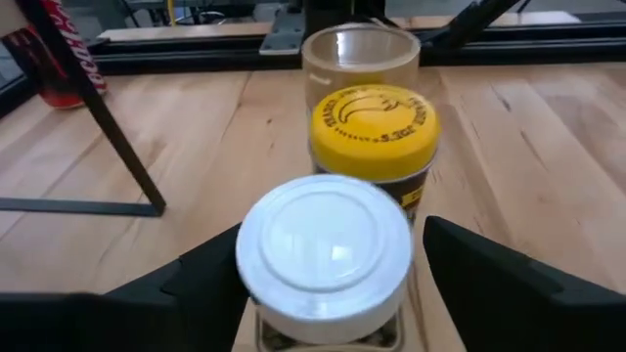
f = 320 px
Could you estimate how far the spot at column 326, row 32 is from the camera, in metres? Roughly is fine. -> 0.17 m
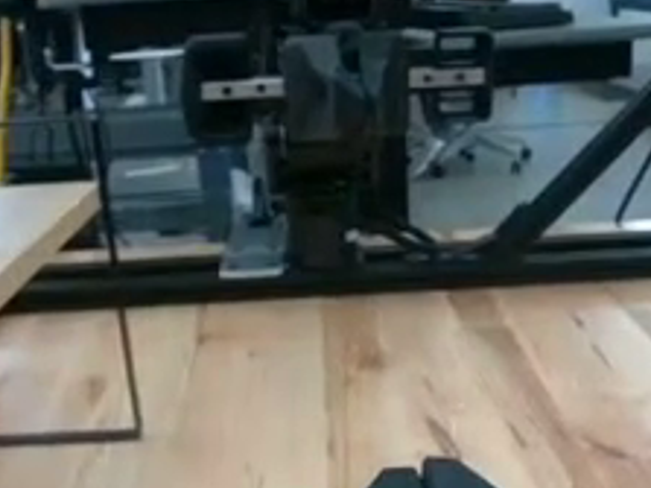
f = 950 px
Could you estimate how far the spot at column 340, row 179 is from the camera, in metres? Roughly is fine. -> 0.76 m
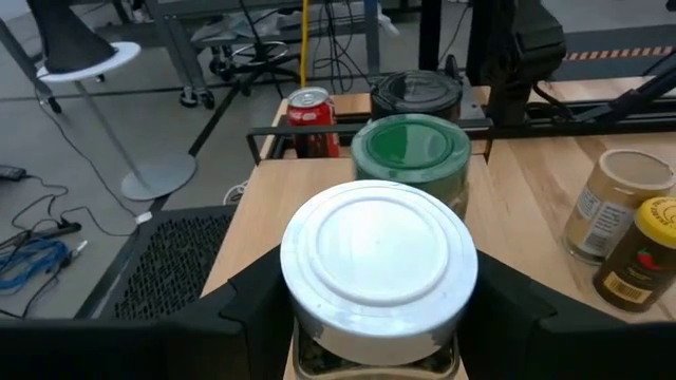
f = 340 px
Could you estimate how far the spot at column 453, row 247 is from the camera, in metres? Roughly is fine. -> 0.08 m
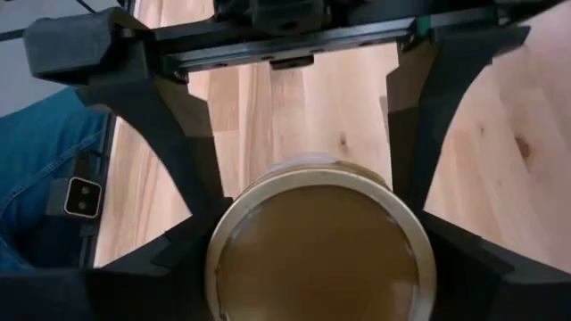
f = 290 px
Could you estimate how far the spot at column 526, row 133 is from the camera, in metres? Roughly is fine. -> 0.31 m
